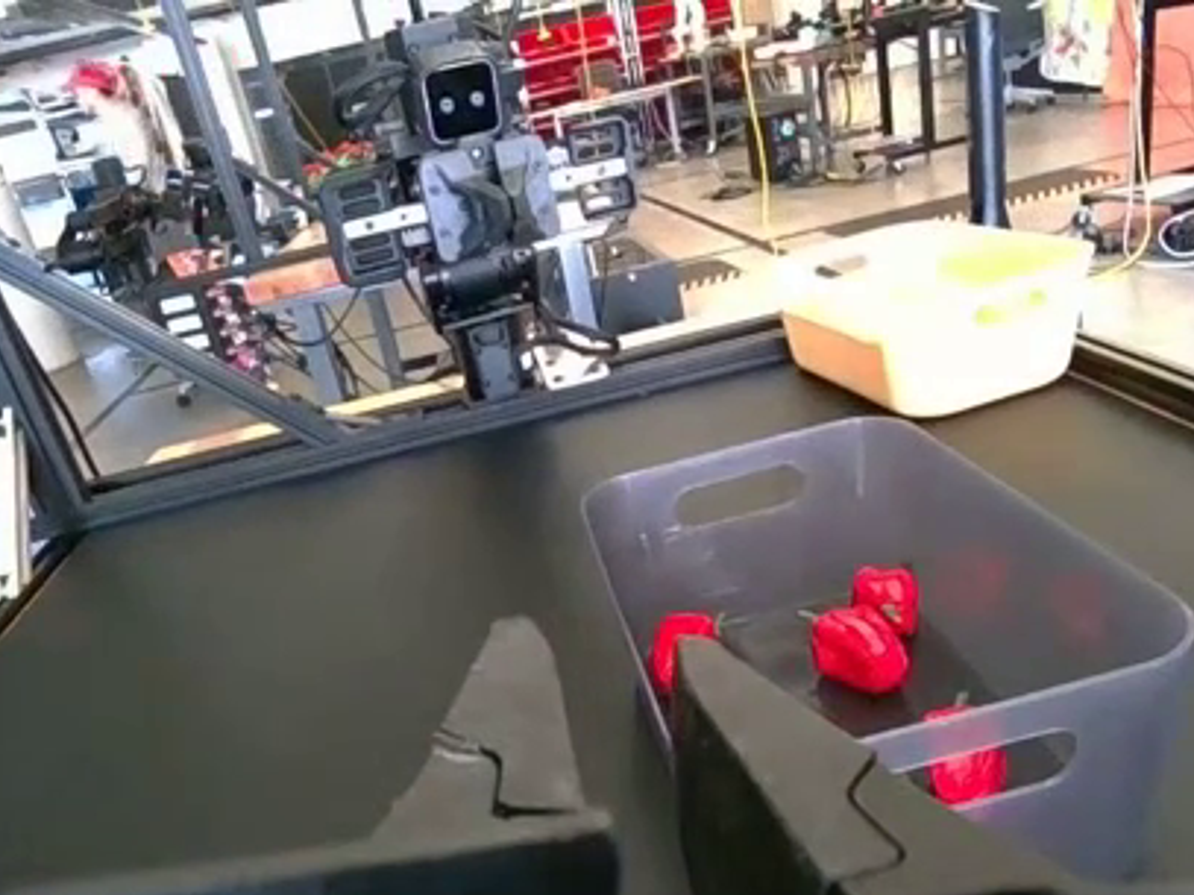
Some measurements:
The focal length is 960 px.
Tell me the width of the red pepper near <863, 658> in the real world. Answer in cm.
3.3 cm.
